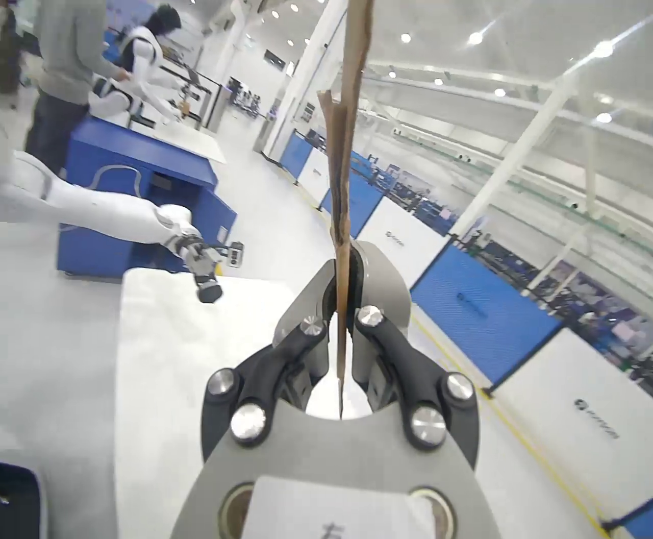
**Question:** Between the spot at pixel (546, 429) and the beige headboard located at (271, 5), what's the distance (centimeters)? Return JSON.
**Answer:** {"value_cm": null}

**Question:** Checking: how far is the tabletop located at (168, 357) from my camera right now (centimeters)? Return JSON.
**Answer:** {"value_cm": 57}

